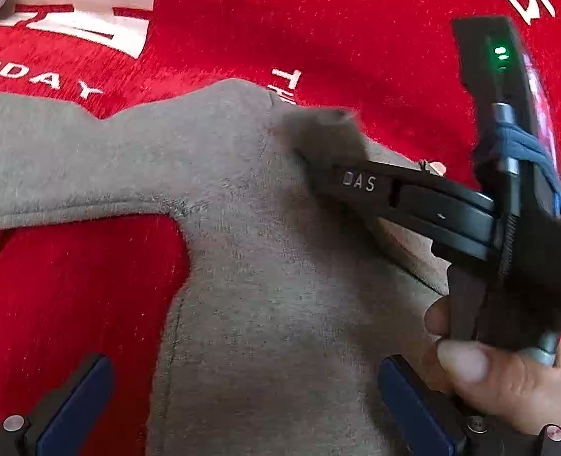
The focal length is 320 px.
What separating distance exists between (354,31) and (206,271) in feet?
1.032

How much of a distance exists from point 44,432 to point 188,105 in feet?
0.762

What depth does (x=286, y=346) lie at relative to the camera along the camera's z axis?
0.441ft

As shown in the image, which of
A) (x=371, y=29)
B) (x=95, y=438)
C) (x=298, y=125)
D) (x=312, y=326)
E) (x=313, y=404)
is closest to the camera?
(x=95, y=438)

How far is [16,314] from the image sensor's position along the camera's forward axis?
0.339ft

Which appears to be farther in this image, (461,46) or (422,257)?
(422,257)

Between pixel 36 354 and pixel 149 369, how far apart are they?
52 mm

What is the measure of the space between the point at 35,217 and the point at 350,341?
17.5 centimetres

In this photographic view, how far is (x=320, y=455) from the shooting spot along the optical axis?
10.6cm

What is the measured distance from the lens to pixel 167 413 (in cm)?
9.9

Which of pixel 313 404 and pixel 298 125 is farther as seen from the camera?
pixel 298 125

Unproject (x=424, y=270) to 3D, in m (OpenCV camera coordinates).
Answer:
(0.098, 0.026, 0.196)

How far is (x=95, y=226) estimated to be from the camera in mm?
144

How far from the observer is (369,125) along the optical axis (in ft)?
1.287

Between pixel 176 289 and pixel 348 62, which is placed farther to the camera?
pixel 348 62

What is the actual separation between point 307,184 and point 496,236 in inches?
5.64

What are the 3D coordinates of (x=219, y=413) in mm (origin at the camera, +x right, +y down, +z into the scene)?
(-22, 71, 105)

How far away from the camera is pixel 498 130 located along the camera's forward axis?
0.084 m

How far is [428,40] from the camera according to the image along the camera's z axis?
0.299 m

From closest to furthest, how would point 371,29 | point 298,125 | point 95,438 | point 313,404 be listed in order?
point 95,438 < point 313,404 < point 298,125 < point 371,29

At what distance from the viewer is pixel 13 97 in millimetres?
167

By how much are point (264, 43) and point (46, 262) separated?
321mm

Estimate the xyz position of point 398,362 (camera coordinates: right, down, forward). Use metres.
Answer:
(0.042, 0.045, 0.097)
